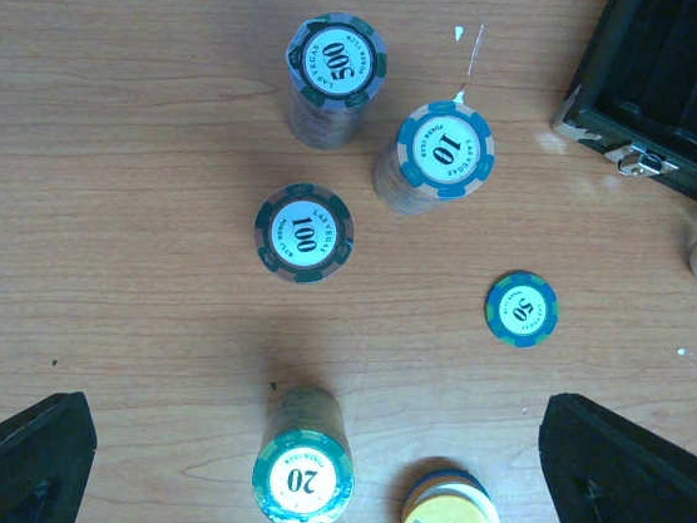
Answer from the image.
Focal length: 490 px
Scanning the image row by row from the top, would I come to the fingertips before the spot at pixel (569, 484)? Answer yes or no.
yes
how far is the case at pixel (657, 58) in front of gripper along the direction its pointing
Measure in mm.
188 millimeters
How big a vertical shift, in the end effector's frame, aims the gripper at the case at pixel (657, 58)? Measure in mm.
up by 55 millimeters
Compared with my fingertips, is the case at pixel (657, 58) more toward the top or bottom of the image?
top
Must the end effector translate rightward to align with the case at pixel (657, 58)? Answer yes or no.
yes
